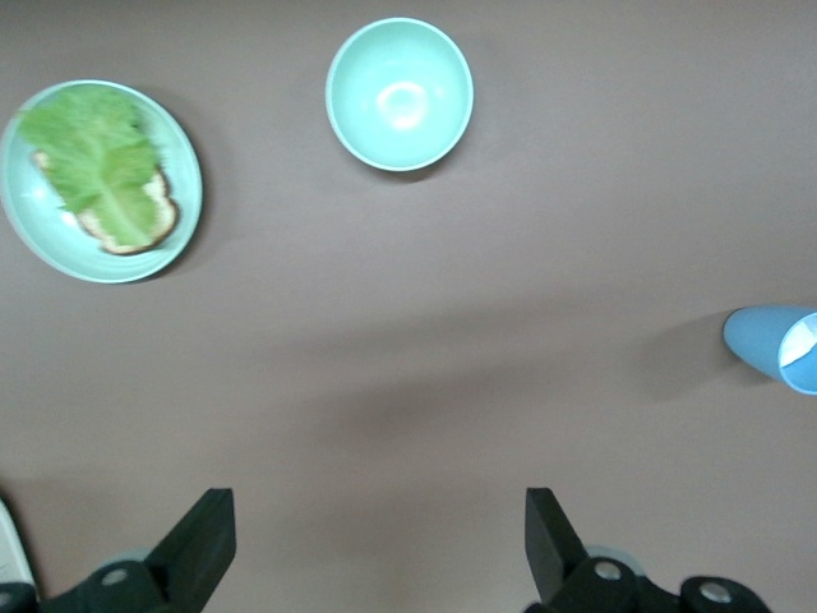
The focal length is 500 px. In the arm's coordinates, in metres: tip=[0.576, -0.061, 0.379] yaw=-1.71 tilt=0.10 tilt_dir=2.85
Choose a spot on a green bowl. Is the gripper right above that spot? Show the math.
Green bowl: at (398, 82)
Going straight down, the gripper lands at: (408, 302)
Offset right in the image ≈ -0.003 m
Offset up in the image ≈ 0.226 m
Image right, in the arm's axes = (cos(yaw), sin(yaw)) = (cos(-1.71), sin(-1.71)) = (-0.139, -0.990)
Image up, in the arm's axes = (-sin(yaw), cos(yaw)) = (0.990, -0.139)
Move = offset right * image right + offset up * image up = -0.003 * (-0.139, -0.990) + 0.226 * (0.990, -0.139) = (0.224, -0.028) m
Target = tip + move = (0.576, -0.061) + (0.224, -0.028) = (0.800, -0.089) m
Distance to move = sqrt(0.224^2 + (-0.028)^2) = 0.226 m
Lined up (within 0.02 m)? 0.226 >= 0.02, so no
